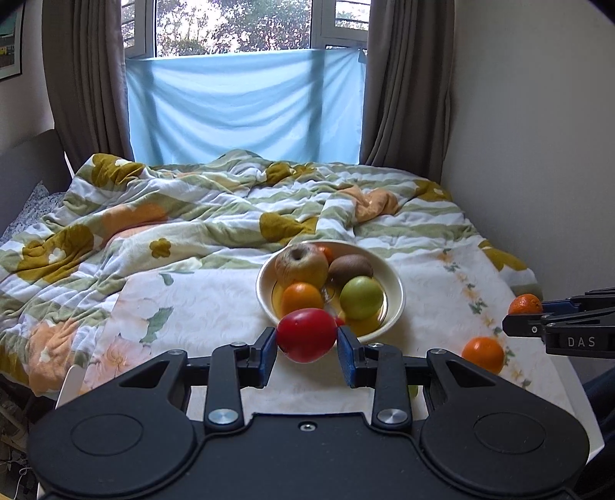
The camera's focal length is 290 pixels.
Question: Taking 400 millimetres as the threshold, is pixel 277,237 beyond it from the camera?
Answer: Yes.

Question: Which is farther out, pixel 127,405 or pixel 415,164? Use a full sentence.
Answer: Depth comparison of pixel 127,405 and pixel 415,164: the farther is pixel 415,164.

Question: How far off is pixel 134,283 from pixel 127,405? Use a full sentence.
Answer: Going straight from pixel 127,405 to pixel 134,283 covers 417 millimetres.

